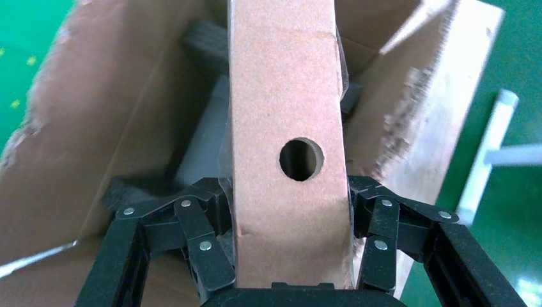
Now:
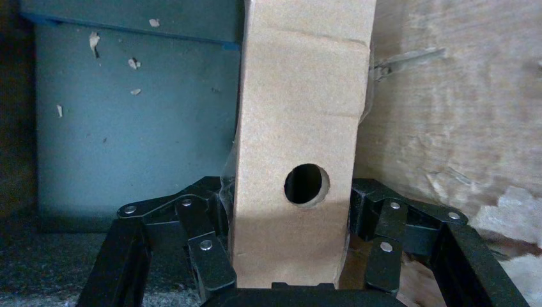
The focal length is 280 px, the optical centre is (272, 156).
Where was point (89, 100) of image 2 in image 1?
[218, 135]
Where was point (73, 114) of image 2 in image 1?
[208, 139]
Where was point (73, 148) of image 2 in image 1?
[202, 155]
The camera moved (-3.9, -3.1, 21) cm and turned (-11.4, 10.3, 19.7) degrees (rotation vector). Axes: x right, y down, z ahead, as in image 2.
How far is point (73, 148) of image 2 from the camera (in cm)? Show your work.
Match in image 1: (202, 155)
Lens distortion: small
With the camera's turn undone = (202, 155) rotated by (11.4, -10.3, -19.7) degrees = (139, 133)
Parallax in x = 139 - 73 = 66 px
Pixels from centre = 139 - 272 = -133 px
Depth = (focal length * move right - pixels from centre * move ahead) / parallax = (280 * (-3.9) - (-133) * 21) / 66 = (-1092 - (-2793)) / 66 = 1701 / 66 = 25.8 cm
